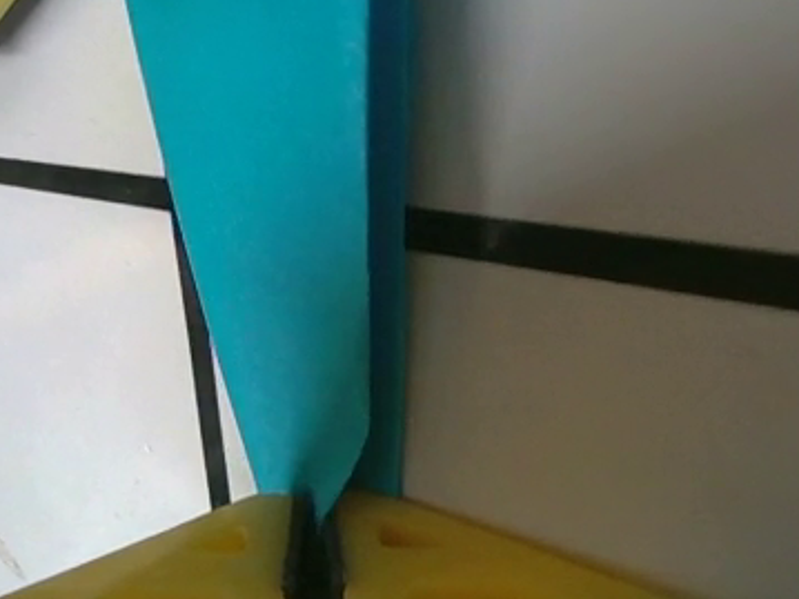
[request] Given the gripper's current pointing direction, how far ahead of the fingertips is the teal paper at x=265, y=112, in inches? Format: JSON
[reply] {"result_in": 0.3}
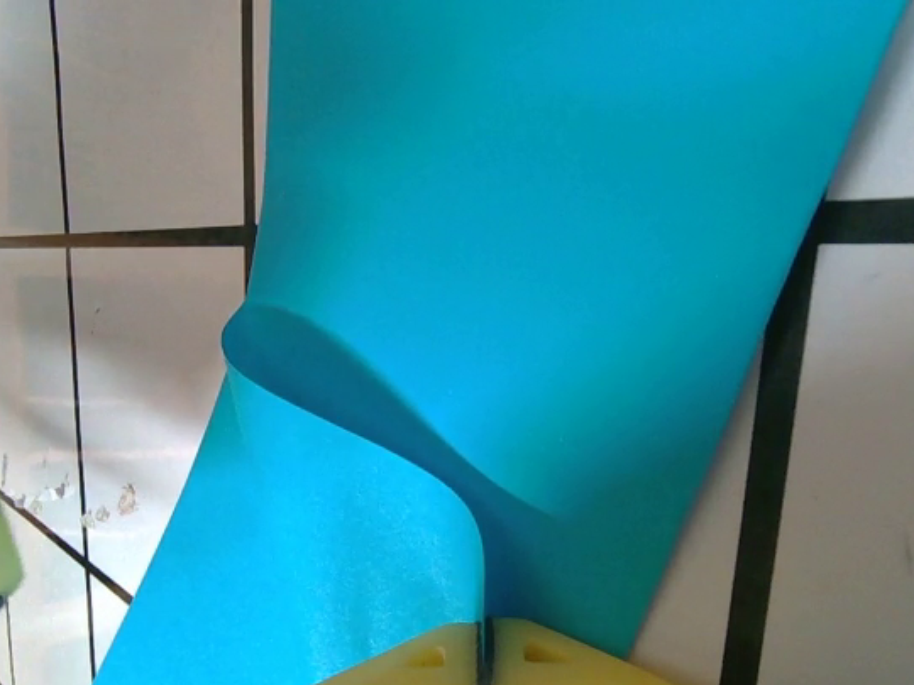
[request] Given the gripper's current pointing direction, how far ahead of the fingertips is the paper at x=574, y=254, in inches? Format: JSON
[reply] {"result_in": 0.4}
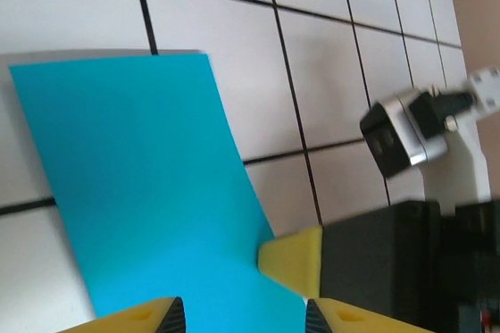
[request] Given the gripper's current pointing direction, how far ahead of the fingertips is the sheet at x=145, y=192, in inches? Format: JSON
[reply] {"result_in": 2.9}
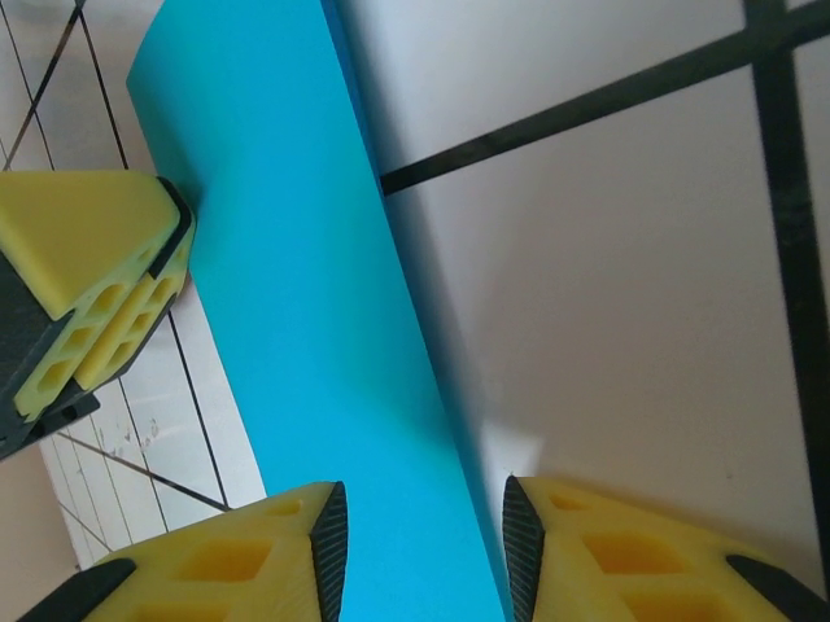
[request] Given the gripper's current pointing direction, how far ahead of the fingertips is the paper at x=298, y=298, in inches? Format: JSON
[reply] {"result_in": 1.9}
